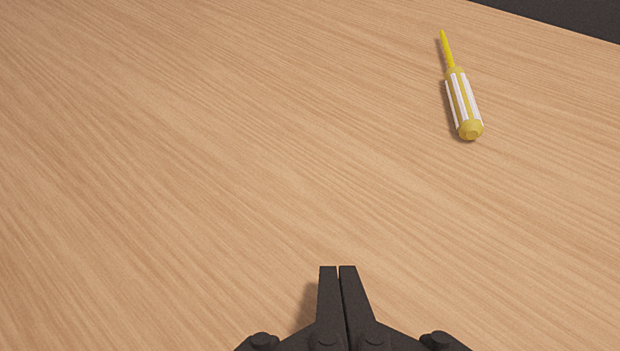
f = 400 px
Which is closest to the camera between pixel (440, 264) and the screwdriver at (460, 97)?
pixel (440, 264)
Tell me the distance between the camera and pixel (591, 209). Report lengths in inches. Leave out the unit.
6
So how far away from us is pixel (9, 6) in this picture in inches? Leave out the unit.
12
Could you estimate how far pixel (455, 110) is from the camera in inches? Leave out the unit.
8
Report the point-to-point distance between pixel (455, 110) and pixel (591, 209). Report lengths in inches. Leave out the unit.
3
